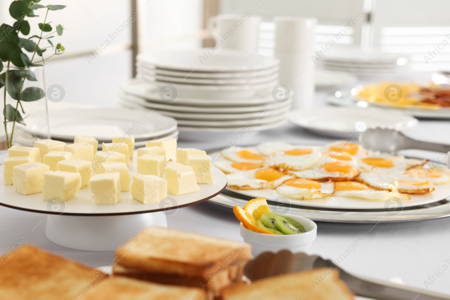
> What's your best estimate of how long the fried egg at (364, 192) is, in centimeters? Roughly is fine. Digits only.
9
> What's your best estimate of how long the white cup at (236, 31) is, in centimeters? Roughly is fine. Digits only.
10
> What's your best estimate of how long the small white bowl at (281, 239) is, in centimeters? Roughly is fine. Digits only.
7
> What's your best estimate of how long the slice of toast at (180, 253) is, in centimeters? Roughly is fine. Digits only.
12
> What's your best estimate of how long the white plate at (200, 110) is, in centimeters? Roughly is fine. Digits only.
26
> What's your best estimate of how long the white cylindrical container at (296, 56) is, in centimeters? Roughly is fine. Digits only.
17
